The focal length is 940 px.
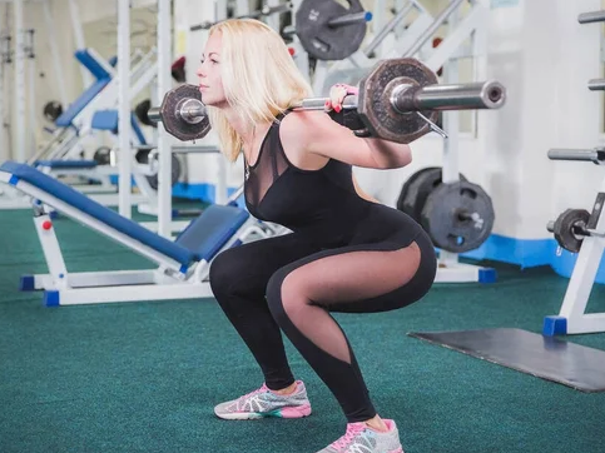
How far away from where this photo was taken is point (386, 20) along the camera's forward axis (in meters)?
5.82

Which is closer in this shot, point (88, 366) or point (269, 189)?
point (269, 189)

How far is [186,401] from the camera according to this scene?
2.46 metres

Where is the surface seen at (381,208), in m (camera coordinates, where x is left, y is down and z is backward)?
(-0.17, -0.04, -2.05)

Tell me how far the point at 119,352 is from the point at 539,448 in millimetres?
1453

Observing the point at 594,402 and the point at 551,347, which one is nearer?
the point at 594,402

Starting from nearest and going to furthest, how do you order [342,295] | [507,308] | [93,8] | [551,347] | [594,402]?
1. [342,295]
2. [594,402]
3. [551,347]
4. [507,308]
5. [93,8]

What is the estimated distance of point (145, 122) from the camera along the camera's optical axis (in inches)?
332

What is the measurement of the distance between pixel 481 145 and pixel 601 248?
1742 mm

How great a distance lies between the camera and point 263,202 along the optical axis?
6.56 ft

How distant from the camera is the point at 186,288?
394 centimetres

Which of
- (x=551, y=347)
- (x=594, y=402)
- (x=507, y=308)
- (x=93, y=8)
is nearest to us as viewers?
(x=594, y=402)

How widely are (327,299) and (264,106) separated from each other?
0.42m

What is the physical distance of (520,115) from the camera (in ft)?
15.4

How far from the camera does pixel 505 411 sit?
7.80 feet

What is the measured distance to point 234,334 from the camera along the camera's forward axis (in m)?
3.29

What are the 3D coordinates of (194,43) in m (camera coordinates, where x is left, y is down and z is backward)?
(0.98, -1.67, -8.56)

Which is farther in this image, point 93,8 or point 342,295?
point 93,8

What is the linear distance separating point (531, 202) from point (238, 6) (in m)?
2.05

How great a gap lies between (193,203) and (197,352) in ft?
19.2

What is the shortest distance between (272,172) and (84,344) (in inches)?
55.2

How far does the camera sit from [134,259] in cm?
530

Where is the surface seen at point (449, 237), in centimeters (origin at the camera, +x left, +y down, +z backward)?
(-68, 5, -439)
